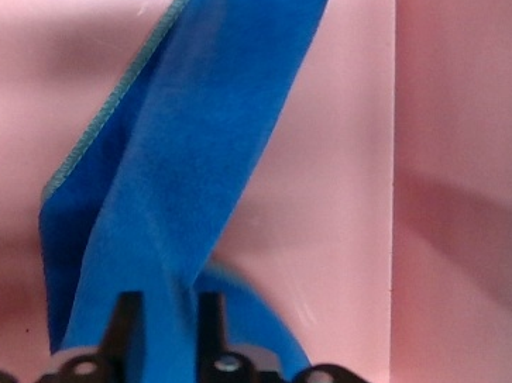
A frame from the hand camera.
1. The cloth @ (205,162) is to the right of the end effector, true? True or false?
True
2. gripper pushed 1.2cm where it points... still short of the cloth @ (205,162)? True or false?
True
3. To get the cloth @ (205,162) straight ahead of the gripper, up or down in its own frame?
Up
